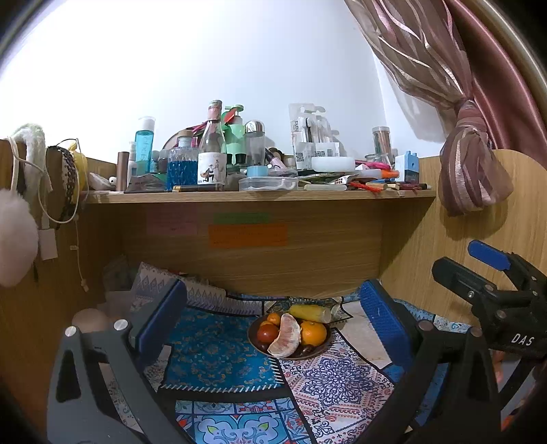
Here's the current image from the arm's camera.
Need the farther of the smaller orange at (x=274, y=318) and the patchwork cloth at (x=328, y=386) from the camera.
smaller orange
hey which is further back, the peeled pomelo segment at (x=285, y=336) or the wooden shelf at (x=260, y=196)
peeled pomelo segment
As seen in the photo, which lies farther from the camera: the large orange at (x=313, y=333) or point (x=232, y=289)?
point (x=232, y=289)
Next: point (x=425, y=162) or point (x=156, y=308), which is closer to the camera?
point (x=156, y=308)
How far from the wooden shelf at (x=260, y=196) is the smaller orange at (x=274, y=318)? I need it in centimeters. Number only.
32.4
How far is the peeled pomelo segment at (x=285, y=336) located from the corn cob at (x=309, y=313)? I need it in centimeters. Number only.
7.6
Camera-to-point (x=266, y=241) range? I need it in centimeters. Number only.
55.6
